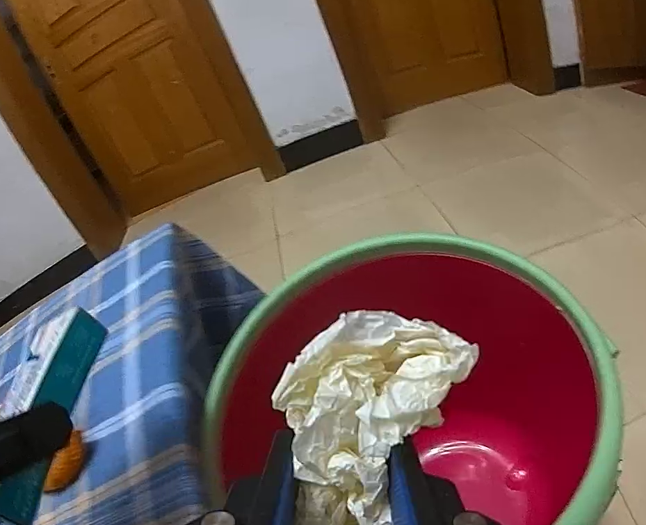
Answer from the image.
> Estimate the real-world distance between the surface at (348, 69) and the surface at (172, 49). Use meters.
0.76
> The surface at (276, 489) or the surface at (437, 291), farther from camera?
surface at (437, 291)
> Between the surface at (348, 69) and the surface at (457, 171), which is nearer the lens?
surface at (457, 171)
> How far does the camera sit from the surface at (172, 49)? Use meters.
1.62
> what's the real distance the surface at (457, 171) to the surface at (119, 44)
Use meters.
1.53
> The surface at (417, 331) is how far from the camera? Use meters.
0.12
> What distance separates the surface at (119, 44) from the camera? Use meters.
1.59
